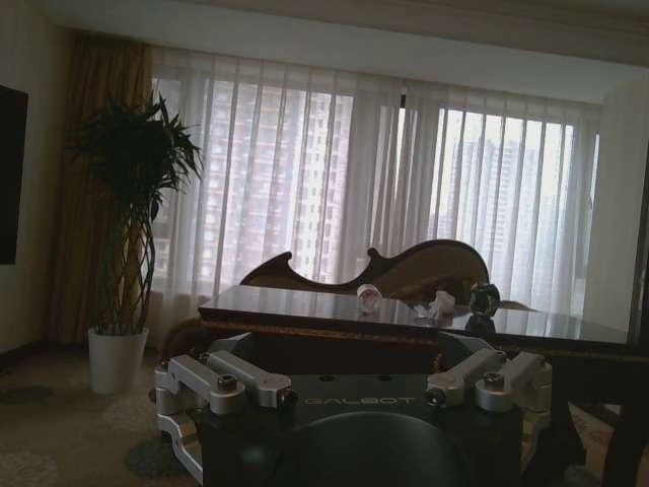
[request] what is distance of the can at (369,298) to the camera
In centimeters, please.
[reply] The estimated depth of the can at (369,298) from the camera is 102.4 cm.
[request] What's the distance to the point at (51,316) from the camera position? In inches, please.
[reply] The depth of the point at (51,316) is 112.3 in.
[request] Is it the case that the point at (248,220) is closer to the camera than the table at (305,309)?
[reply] no
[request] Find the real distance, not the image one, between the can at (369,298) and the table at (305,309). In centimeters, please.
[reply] From the can at (369,298) to the table at (305,309) it is 16.5 cm.
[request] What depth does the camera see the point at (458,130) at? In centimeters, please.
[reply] In camera coordinates, the point at (458,130) has a depth of 326.7 cm.
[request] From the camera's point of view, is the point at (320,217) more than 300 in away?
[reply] no
